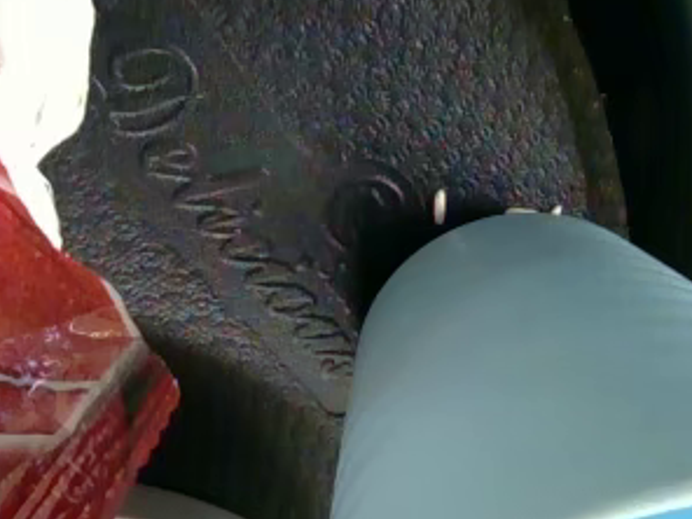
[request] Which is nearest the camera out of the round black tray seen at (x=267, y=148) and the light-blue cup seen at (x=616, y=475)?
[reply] the light-blue cup
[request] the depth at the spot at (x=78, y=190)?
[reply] 122 mm
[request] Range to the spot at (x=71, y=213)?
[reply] 123 mm
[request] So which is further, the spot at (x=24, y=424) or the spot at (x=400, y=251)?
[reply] the spot at (x=400, y=251)
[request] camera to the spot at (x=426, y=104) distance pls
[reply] 128 mm
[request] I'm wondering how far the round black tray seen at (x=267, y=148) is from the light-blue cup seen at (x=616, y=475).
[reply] 82 mm
